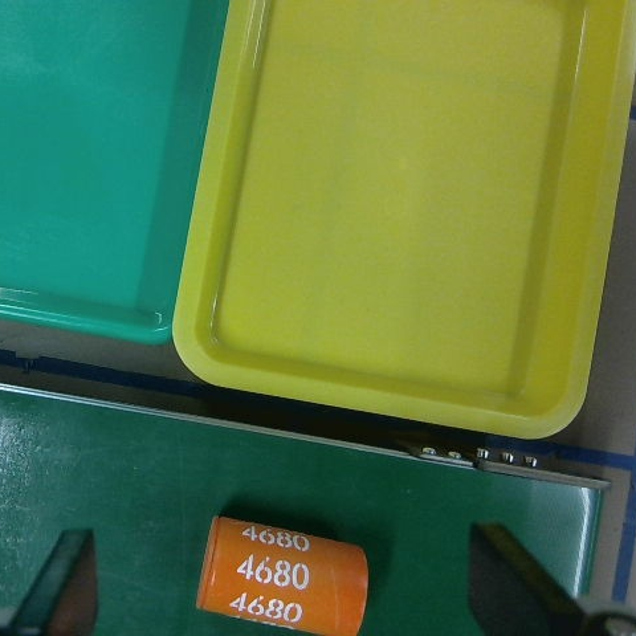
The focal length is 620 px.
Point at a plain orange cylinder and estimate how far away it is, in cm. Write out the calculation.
Position in the image: (269, 575)
Edges: (205, 562), (366, 594)
Apparent span = sqrt((366 - 205)^2 + (594 - 562)^2) = 164 px
Physical span: about 8.4 cm
Depth = focal length * physical span / apparent span = 620 * 8.4 / 164 = 31.8 cm
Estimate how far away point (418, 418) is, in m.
0.380
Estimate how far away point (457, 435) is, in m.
0.402
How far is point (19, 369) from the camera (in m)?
0.403
